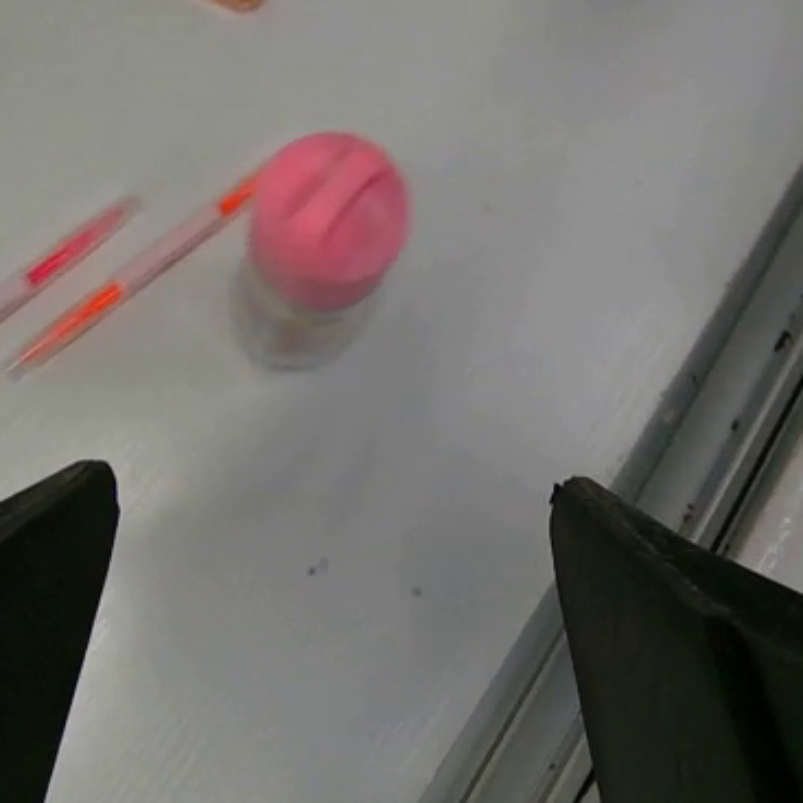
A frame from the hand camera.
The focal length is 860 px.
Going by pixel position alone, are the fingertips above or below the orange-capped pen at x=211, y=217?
Below
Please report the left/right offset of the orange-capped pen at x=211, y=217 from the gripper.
0.055m left
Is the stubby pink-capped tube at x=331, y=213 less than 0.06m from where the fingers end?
No
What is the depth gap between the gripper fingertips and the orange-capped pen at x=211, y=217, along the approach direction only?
0.184m
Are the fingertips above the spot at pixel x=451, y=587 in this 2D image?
Yes
